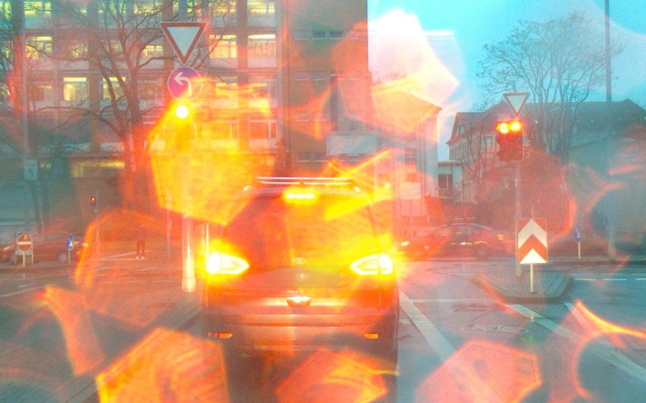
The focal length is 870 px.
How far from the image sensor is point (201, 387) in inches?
293

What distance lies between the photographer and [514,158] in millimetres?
15280

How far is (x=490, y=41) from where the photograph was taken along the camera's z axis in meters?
18.2

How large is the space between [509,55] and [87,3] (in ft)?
28.0

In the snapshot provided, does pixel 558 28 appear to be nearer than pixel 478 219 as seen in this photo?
No

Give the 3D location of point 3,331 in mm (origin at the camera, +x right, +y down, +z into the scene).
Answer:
(-11190, 4374, 30976)

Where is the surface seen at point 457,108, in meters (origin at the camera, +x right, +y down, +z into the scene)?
(2.87, -1.89, 18.47)

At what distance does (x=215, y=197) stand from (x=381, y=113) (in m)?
3.28

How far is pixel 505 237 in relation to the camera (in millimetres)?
15317

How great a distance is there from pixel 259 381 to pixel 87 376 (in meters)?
1.47

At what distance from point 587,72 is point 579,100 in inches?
127

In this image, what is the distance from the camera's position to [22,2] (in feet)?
48.2

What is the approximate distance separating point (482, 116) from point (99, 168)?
22.0ft

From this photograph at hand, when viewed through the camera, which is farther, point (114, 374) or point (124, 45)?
point (124, 45)

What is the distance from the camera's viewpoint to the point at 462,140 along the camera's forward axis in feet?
60.6

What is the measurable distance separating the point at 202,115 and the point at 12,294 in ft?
61.1

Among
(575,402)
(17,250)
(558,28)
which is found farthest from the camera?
(17,250)

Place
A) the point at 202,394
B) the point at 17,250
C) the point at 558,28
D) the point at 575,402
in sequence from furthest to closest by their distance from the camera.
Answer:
the point at 17,250, the point at 558,28, the point at 575,402, the point at 202,394

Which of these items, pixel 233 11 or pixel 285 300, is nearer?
pixel 285 300

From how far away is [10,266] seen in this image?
31224mm

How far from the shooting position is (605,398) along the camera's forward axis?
14555 mm

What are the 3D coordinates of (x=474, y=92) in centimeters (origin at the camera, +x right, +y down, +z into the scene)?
(319, -219, 1838)

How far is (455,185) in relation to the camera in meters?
15.5
